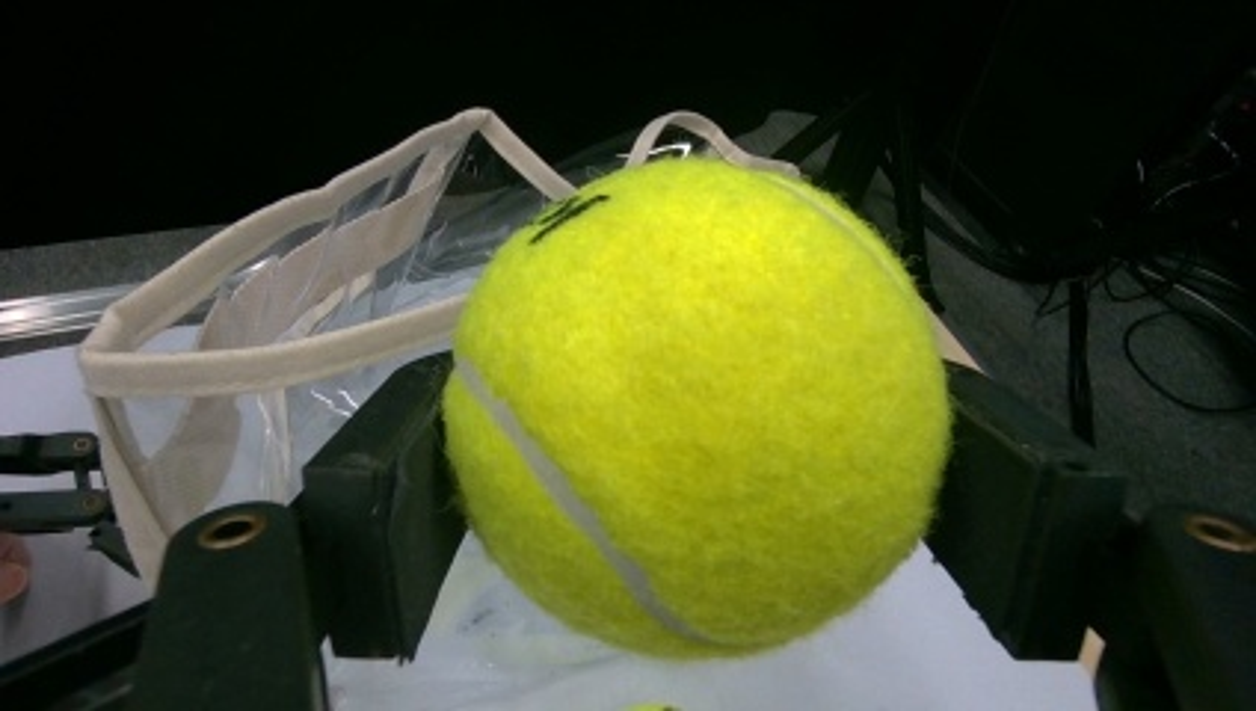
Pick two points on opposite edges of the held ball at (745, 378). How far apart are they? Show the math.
Real size ≈ 5.9 cm
Edge pixels: (484, 540), (907, 279)
Size in the image = √((907 - 484)² + (540 - 279)²) = 497 px
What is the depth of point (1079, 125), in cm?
125.5
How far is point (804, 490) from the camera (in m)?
0.066
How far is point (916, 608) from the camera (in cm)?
32.9
